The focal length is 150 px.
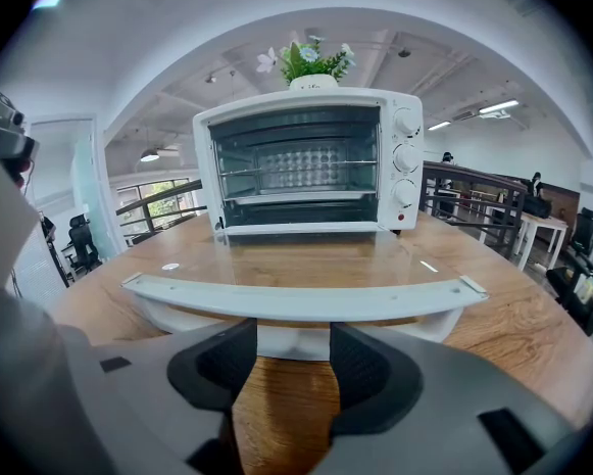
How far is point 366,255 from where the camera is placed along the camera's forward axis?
9.31 inches

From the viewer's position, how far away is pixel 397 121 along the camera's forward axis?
201mm

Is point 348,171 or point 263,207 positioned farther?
point 348,171

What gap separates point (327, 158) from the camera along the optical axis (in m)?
0.46

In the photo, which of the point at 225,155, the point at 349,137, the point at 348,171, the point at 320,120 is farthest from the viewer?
the point at 348,171

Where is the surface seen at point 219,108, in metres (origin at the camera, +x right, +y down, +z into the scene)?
(-0.140, -0.238, 0.222)

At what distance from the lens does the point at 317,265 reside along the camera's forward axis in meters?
0.22

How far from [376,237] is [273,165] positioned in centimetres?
38.8

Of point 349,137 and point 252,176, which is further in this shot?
point 252,176

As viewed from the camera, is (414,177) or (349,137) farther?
(349,137)

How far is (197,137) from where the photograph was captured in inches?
9.67

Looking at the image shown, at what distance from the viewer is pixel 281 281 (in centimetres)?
18.7

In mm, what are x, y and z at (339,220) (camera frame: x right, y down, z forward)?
(90, -37, 318)

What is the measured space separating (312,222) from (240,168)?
0.26m

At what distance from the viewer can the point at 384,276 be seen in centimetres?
15.4

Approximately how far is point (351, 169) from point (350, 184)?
4.8 centimetres

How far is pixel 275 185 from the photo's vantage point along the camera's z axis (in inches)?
20.31

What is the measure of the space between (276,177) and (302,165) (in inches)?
3.78

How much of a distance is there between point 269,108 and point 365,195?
0.24 metres

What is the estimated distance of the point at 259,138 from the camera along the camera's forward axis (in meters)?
0.36

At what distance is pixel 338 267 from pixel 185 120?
5903 millimetres

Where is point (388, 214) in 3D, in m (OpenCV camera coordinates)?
(0.179, -0.047, 0.276)

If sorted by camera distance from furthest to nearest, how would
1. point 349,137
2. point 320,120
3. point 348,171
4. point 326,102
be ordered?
1. point 348,171
2. point 349,137
3. point 320,120
4. point 326,102
